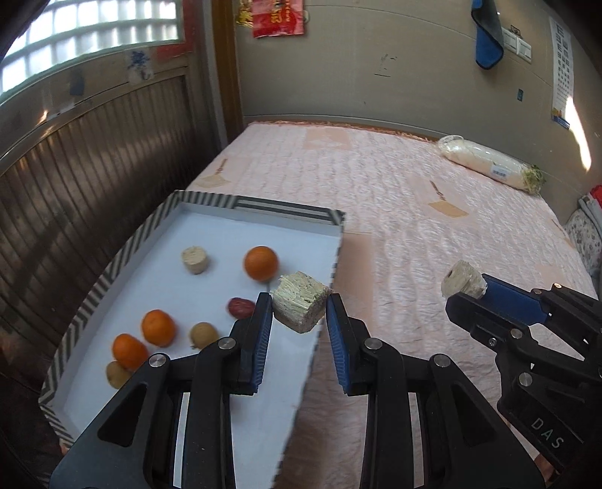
Taking 4 inches as the threshold, is the striped tray near 112,271 beyond it from the camera? Return JSON.

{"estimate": true}

is the orange near 261,263 behind the wrapped bolster pillow near 489,167 depth-wise
Return JSON.

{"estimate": false}

How far is the pale chunk near 300,307 from where the picture was taken (inches)? Return JSON.

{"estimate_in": 4.3}

Which of the two, the large bed near 432,210 or the spot at pixel 328,391, is further from the camera? Return JSON.

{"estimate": "large bed near 432,210"}

Verify: the spot at pixel 145,148 has smaller depth from the camera than the spot at pixel 397,383. Return JSON.

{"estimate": false}

Work out how far the spot at pixel 453,98 is from the camera's viewpoint. Measure in inches. Return JSON.

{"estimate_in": 20.6}

